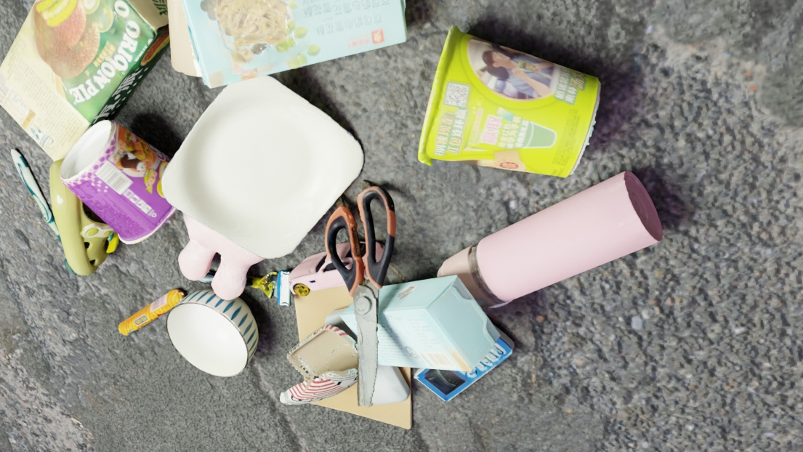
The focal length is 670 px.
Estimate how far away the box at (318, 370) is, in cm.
77.9
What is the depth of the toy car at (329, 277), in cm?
72.1
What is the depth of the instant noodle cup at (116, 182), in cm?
72.0
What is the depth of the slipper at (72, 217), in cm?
80.5
